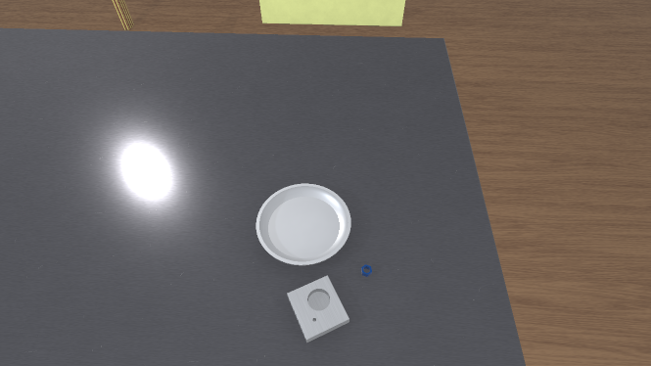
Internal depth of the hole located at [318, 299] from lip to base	0.009 m
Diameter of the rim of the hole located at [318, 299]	0.028 m
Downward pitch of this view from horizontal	52 degrees
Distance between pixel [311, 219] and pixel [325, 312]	0.137 m
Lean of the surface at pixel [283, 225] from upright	90 degrees
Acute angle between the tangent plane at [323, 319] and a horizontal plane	0 degrees
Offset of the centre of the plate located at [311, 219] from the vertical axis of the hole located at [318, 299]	0.112 m
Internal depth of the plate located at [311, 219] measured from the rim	0.012 m
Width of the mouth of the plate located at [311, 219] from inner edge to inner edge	0.123 m
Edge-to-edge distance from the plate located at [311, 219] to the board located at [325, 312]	0.019 m
